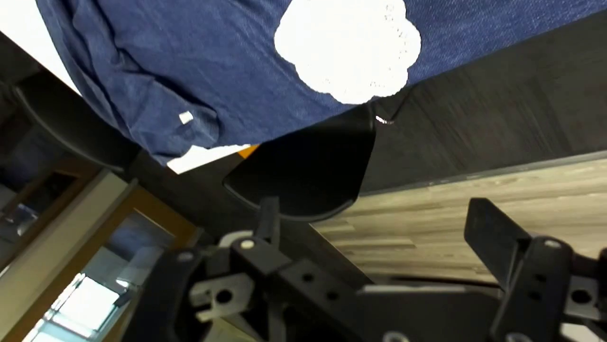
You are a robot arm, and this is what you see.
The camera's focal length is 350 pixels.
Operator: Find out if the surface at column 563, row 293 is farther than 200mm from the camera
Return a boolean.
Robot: false
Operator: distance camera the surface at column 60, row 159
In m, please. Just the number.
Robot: 3.426
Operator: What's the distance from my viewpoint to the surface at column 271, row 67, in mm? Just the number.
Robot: 683
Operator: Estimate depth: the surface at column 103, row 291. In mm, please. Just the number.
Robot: 3632
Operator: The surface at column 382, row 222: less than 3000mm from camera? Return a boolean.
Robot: true
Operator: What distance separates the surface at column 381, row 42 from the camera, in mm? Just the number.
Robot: 547
